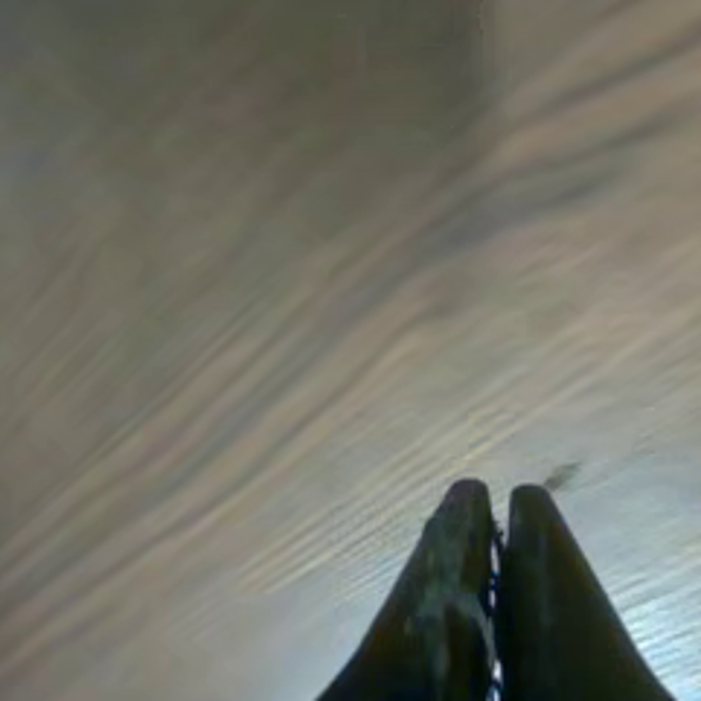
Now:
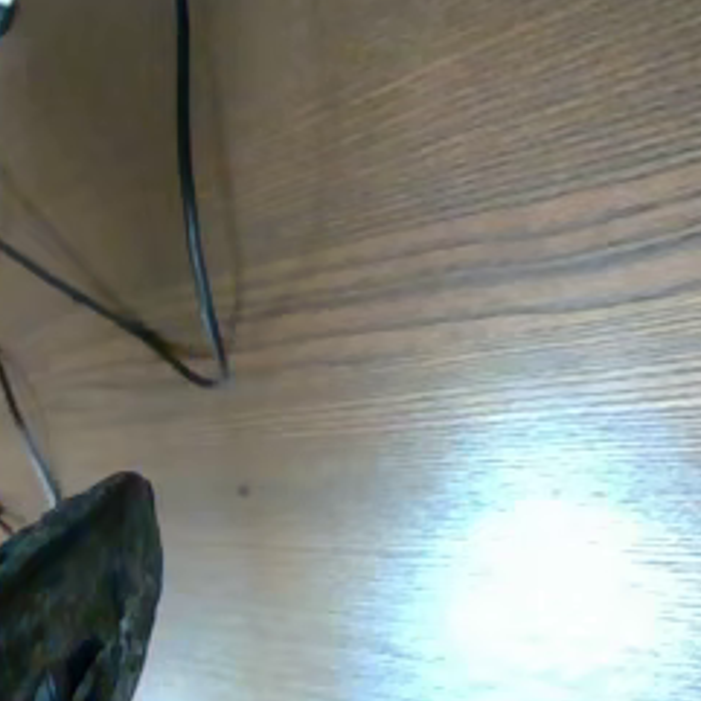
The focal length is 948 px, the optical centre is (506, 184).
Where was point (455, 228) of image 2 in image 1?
[85, 486]
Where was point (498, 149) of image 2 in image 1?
[80, 406]
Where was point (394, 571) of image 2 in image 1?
out of view
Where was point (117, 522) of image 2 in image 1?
on the gripper
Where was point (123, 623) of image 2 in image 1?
on the gripper
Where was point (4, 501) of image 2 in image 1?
out of view
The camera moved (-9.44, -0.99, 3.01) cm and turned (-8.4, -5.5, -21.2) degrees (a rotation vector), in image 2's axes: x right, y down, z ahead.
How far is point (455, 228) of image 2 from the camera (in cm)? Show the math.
Same point in image 1: (85, 486)
Lens distortion: small
Corrected for the turn = (85, 486) rotated by (8.4, 5.5, 21.2) degrees = (146, 189)
Shift in x = 146 - 455 = -309 px
Pixels from centre = 146 - 506 = -360 px
Depth = (focal length · move right - pixels from centre · move ahead) / shift = (948 · (-9.44) - (-360) · 3.01) / (-309) = (-8949.12 - (-1083.6)) / (-309) = -7865.52 / (-309) = 25.5 cm
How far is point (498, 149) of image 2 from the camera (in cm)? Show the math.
Same point in image 1: (80, 406)
Lens distortion: small
Corrected for the turn = (80, 406) rotated by (8.4, 5.5, 21.2) degrees = (164, 117)
Shift in x = 164 - 498 = -334 px
Pixels from centre = 164 - 506 = -342 px
Depth = (focal length · move right - pixels from centre · move ahead) / shift = (948 · (-9.44) - (-342) · 3.01) / (-334) = (-8949.12 - (-1029.42)) / (-334) = -7919.7 / (-334) = 23.7 cm
